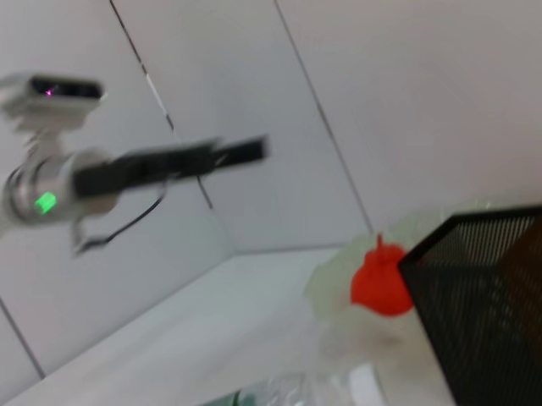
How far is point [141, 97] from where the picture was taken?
About 993 millimetres
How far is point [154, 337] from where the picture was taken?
About 794 millimetres
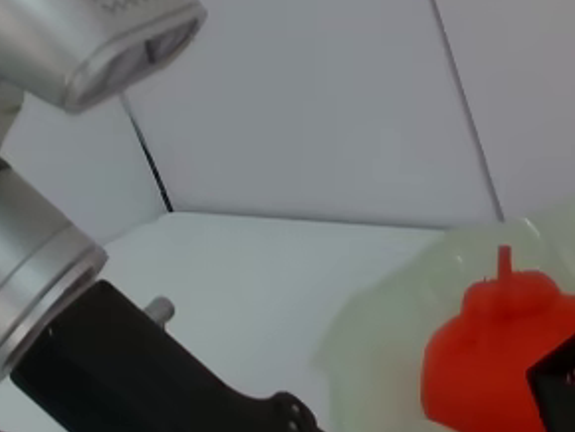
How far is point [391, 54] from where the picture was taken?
About 758 millimetres
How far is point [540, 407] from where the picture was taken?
About 331 millimetres
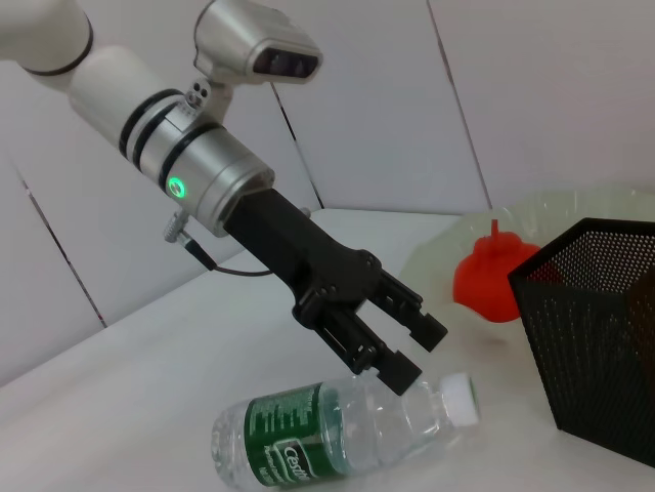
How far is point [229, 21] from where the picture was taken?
About 344 millimetres
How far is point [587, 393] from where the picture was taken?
About 341 millimetres
